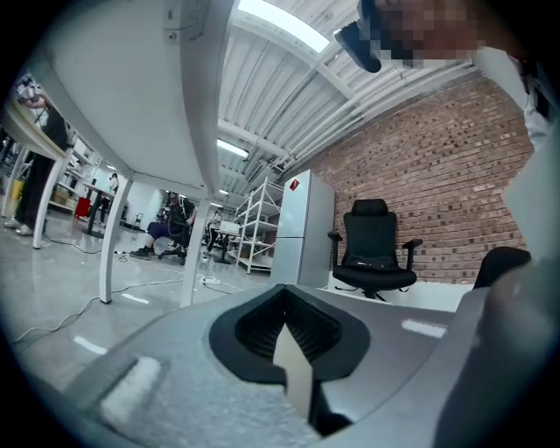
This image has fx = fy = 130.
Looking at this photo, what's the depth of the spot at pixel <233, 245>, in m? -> 4.47 meters
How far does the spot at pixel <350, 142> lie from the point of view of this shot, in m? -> 1.80 meters
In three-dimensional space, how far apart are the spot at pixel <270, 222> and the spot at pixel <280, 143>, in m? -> 2.00 meters
